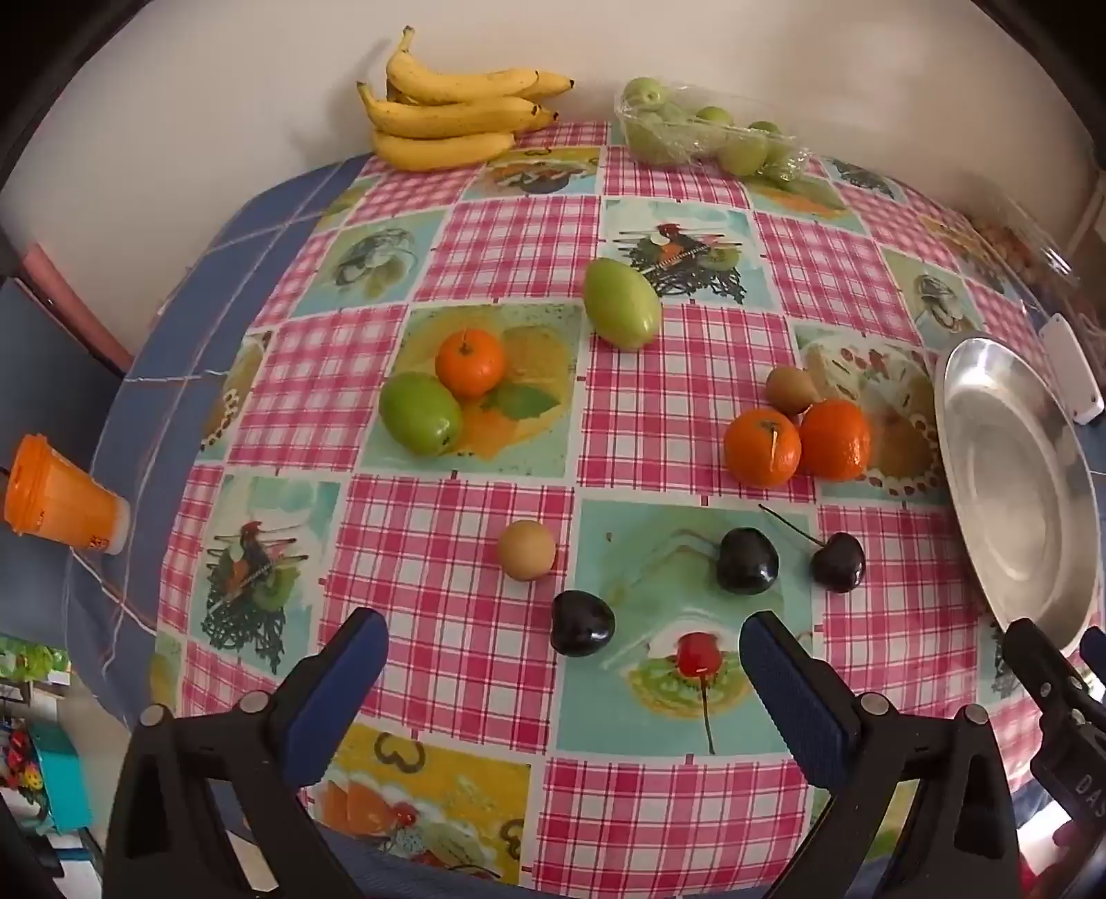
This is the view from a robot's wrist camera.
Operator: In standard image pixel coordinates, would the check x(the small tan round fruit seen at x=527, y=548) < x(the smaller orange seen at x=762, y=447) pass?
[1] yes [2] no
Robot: 1
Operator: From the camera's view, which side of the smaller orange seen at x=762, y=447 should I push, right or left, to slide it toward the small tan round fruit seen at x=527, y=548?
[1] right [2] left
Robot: 1
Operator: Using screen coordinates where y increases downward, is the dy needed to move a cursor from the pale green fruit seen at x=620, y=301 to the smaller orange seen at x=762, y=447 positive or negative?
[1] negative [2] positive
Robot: 2
